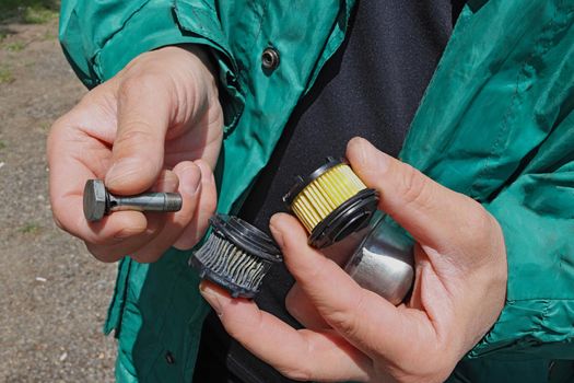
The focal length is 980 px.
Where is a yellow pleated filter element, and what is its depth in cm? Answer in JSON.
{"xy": [326, 195], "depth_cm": 46.0}
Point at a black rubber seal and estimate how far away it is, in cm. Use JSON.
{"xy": [344, 219], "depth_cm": 45.3}
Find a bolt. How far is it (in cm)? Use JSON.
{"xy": [125, 202], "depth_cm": 47.4}
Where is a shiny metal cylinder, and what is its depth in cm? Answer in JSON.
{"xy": [384, 263], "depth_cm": 48.5}
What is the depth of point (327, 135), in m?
0.56
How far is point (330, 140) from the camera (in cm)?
56.4
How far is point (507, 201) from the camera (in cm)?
48.7
